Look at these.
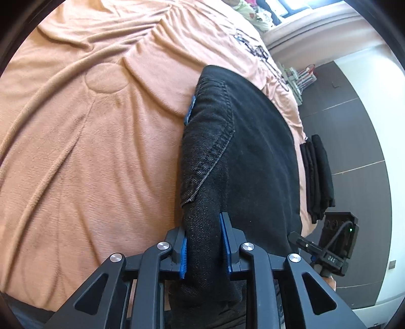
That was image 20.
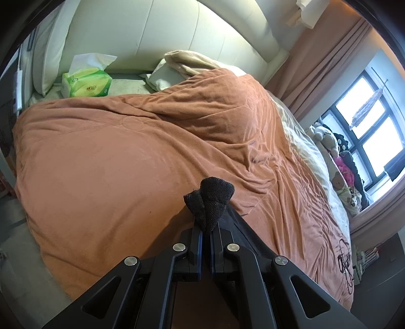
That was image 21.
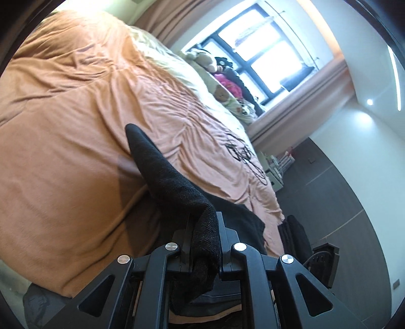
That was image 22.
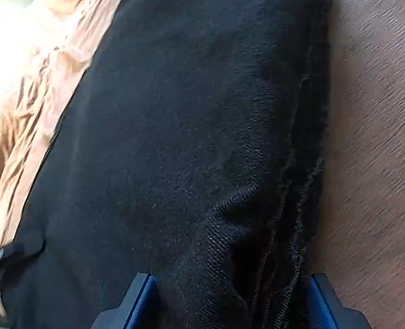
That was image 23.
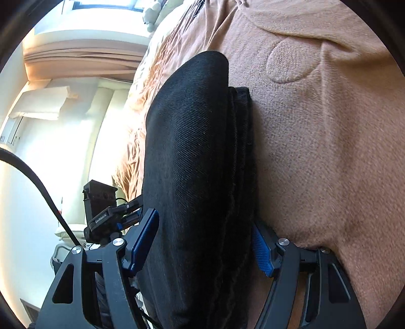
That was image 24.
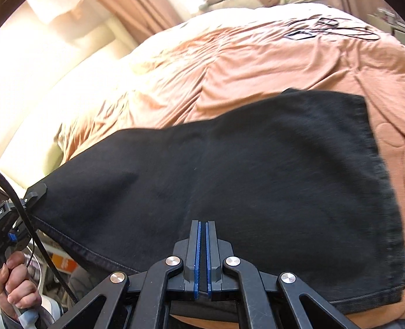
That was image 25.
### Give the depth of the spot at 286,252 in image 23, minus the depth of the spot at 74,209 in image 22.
-2.0 inches

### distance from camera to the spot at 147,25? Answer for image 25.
49.9 inches

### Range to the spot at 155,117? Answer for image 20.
6.4 inches

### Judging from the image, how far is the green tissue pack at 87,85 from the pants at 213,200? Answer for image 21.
16.6 inches

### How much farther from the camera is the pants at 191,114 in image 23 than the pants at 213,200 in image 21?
1.3 inches

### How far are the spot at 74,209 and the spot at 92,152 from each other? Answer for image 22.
4.8 inches

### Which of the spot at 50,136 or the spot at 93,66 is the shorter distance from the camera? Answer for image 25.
The spot at 50,136

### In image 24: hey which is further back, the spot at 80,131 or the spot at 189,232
The spot at 80,131

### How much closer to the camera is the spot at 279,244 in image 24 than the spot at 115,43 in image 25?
46.7 inches

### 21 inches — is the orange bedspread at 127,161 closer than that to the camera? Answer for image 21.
Yes

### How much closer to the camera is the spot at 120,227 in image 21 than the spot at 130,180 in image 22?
3.2 inches

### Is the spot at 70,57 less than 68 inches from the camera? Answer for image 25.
Yes

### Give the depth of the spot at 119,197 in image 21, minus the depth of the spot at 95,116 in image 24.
-41.9 inches

